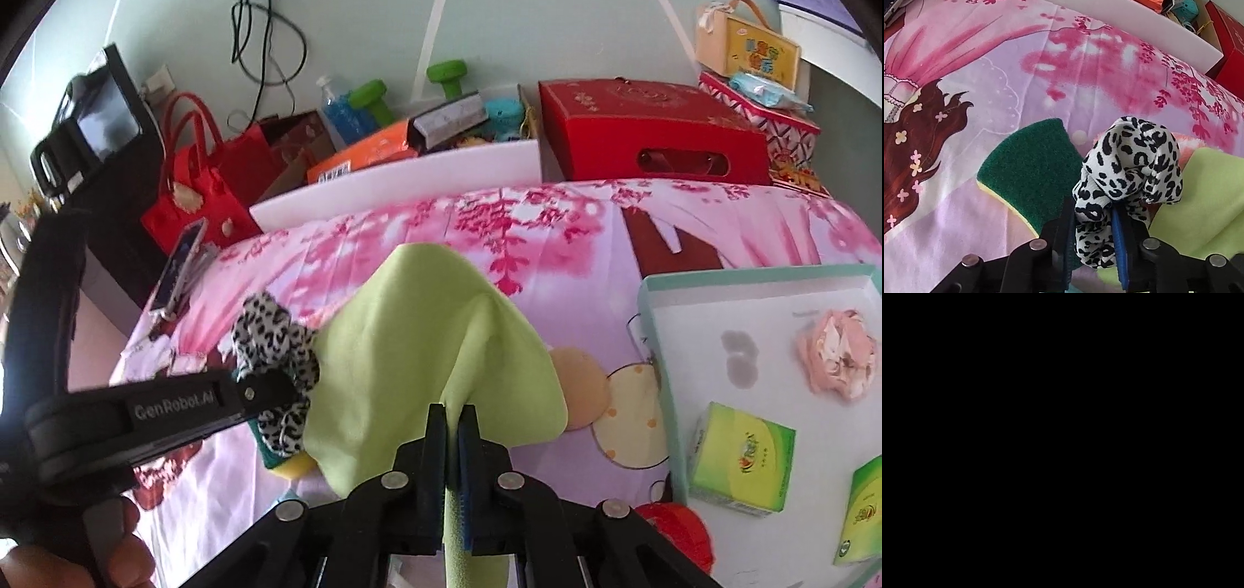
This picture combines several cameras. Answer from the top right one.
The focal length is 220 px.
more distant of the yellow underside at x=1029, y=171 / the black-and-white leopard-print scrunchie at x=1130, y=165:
the yellow underside
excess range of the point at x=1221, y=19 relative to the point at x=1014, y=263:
28cm
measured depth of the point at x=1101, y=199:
10cm
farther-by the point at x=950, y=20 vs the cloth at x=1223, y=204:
11cm
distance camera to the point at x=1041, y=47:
23cm
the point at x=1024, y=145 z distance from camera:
15cm
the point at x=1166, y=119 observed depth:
23cm
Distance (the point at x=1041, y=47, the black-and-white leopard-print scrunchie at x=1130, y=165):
18cm
